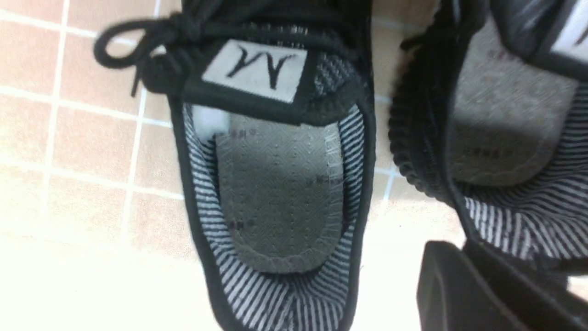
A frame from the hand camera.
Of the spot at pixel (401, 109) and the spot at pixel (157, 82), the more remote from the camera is the spot at pixel (401, 109).
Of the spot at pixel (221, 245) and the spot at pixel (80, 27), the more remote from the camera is the spot at pixel (80, 27).
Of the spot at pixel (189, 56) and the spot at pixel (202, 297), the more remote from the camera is the spot at pixel (202, 297).
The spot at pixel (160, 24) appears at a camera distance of 13 cm.
